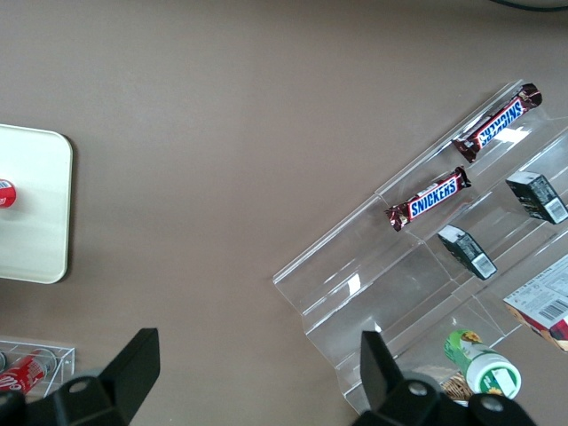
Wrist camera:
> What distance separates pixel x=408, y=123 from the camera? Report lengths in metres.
around 0.586 m
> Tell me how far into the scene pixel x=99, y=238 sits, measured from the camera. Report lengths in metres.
around 0.617 m
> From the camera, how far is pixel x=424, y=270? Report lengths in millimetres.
around 610 mm
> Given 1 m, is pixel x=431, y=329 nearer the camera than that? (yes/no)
yes
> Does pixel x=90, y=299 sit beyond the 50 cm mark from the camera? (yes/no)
yes
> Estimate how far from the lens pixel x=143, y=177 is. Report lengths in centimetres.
around 60.2 cm
